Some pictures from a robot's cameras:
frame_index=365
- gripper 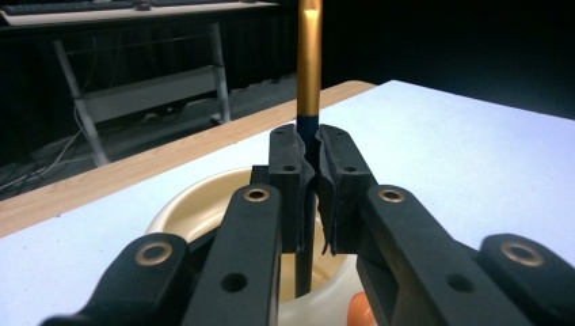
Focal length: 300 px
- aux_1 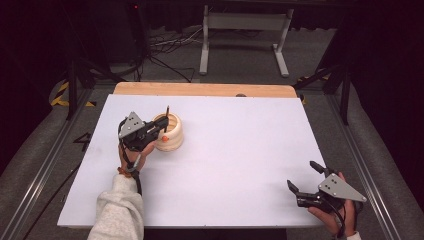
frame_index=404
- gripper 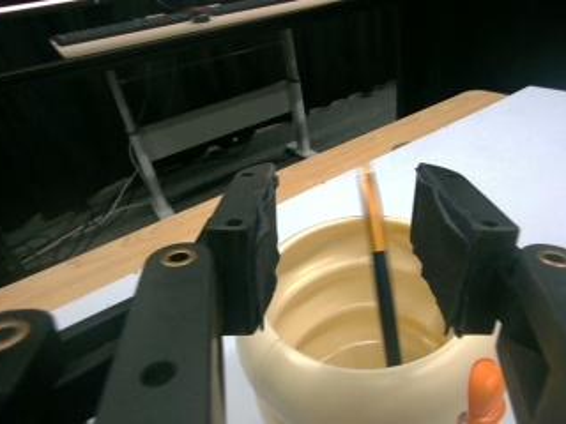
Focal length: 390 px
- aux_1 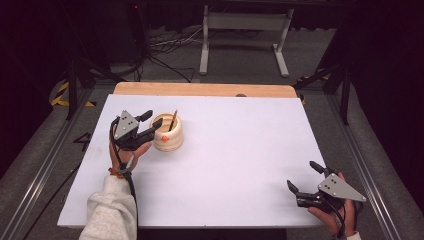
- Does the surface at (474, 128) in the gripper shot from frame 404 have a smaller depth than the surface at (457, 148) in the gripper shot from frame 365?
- no
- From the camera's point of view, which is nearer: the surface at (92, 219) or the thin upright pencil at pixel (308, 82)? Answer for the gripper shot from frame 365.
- the thin upright pencil at pixel (308, 82)
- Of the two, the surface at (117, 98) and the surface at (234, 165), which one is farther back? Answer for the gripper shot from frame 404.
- the surface at (234, 165)
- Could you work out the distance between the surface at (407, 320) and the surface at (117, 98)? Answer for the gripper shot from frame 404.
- 59.0 inches
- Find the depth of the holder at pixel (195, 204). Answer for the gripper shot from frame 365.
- 5.8 inches
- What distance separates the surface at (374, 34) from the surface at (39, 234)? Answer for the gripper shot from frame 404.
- 84.5 inches
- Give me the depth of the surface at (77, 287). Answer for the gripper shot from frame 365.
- 8.2 inches
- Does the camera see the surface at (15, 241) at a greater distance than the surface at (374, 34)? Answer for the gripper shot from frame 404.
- no
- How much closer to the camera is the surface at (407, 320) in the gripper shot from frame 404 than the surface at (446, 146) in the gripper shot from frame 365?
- 7.5 inches
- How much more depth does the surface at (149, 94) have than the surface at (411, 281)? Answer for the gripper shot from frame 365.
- 61.7 inches
